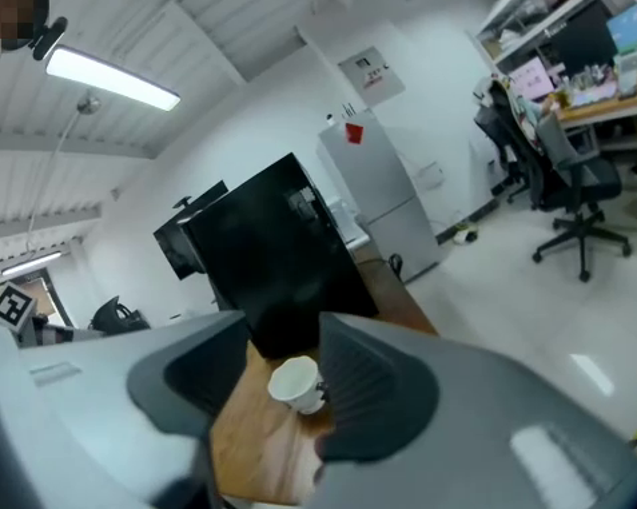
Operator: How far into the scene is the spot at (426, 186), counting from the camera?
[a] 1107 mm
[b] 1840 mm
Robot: [b]
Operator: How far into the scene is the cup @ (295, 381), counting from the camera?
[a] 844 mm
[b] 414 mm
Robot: [b]
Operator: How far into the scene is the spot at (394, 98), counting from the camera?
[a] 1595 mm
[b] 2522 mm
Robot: [a]
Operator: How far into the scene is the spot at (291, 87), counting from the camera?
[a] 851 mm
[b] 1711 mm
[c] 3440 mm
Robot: [b]
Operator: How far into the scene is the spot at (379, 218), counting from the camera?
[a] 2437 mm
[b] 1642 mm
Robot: [b]
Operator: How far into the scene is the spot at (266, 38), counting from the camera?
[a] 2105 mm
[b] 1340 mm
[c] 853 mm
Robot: [b]
